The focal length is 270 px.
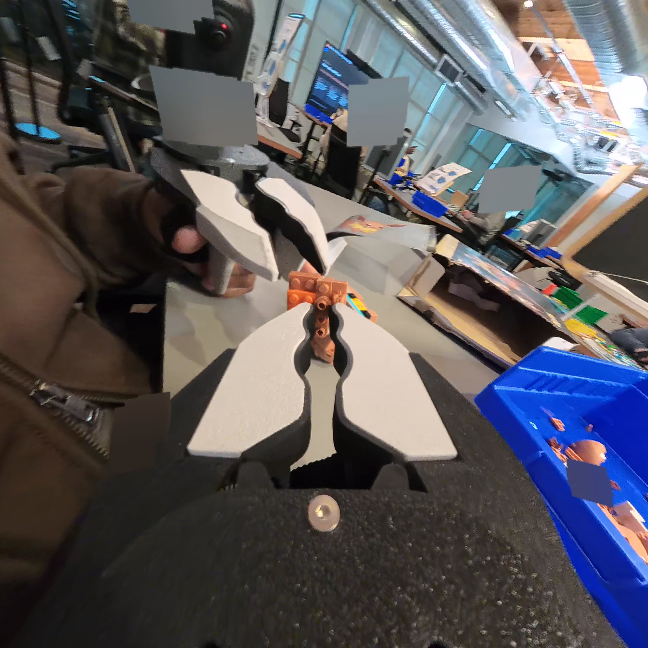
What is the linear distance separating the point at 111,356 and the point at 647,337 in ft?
8.383

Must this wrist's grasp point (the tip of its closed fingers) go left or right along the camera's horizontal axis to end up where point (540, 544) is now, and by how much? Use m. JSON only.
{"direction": "right", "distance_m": 0.041}

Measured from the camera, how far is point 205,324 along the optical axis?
0.227 m

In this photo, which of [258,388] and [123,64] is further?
[123,64]

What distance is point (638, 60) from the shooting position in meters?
2.702

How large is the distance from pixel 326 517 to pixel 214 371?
5.3 cm

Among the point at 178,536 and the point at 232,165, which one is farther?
the point at 232,165

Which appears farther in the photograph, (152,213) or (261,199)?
(152,213)

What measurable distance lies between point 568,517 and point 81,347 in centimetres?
34.8

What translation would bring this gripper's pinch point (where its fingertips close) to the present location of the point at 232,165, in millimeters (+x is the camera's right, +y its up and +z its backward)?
(-61, 98, -39)

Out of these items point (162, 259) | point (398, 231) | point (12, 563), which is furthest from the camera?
point (398, 231)

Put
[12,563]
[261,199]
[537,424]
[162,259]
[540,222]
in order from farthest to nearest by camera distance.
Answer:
1. [540,222]
2. [537,424]
3. [162,259]
4. [261,199]
5. [12,563]

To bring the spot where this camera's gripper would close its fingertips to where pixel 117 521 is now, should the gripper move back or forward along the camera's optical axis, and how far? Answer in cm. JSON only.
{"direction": "back", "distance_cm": 9.3}

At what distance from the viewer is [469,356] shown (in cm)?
40.1

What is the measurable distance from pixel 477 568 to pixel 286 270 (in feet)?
0.622

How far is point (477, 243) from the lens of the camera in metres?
3.646

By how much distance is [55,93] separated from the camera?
8.100 feet

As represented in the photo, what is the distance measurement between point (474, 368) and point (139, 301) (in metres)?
0.453

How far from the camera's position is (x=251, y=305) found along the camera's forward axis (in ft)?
0.888

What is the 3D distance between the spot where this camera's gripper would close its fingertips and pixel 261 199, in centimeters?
8.9

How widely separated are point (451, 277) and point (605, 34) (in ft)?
13.034

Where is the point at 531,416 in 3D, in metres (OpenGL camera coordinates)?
(0.252, -0.113, -0.331)

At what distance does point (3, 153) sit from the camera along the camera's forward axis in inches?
5.88

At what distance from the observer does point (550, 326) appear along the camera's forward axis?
461 millimetres

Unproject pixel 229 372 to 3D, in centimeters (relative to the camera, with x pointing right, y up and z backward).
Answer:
(-3.0, -1.5, -8.5)

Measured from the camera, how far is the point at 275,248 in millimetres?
204

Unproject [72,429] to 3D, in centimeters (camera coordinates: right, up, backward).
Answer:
(-12.2, -5.1, -13.2)
